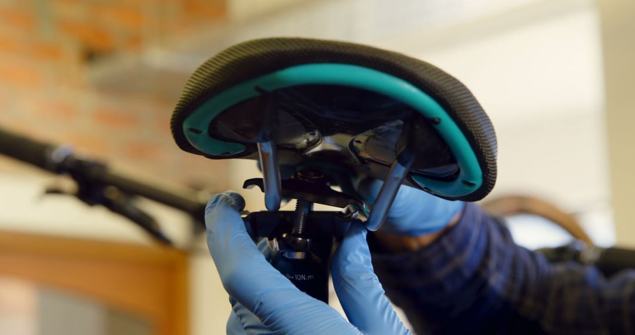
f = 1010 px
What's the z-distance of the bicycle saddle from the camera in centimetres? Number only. 46.3
